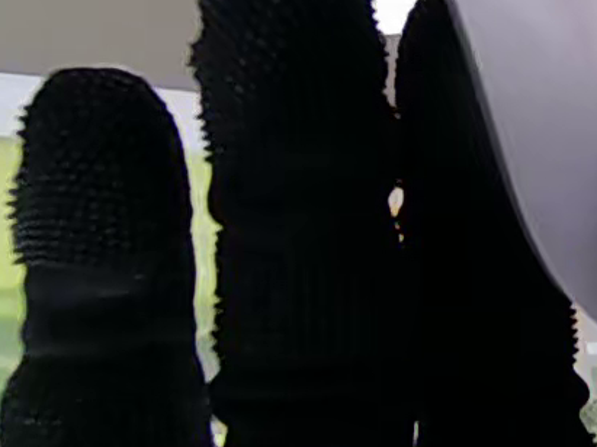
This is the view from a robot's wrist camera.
(1) depth of pixel (26, 57)
Reply in plain English.
Solution: I'd say 39.2 cm.
(2) How far off is pixel (308, 134) from pixel (10, 102)? Reply in plain English.
Solution: ~40.5 cm
(3) How far does the camera sit from pixel (289, 356)? Reply in plain English.
Solution: That's 8.1 cm.
(4) what is the distance from camera to pixel (10, 102) minus the distance to pixel (80, 140)
Reply in plain English.
Solution: Pixel (10, 102) is 36.3 cm farther back.
(5) What depth would a depth sensor at the camera report for pixel (344, 2)? Reply in plain English.
Solution: Approximately 8.1 cm.
